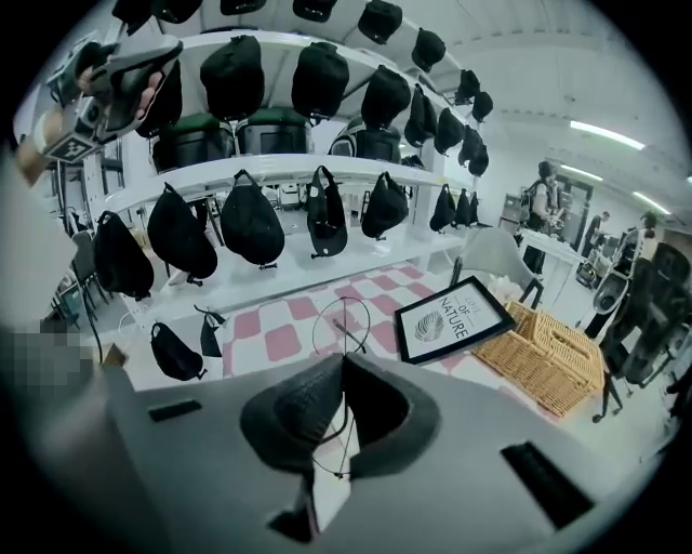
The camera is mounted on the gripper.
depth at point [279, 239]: 41 centimetres
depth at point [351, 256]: 71 centimetres
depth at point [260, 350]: 29 centimetres
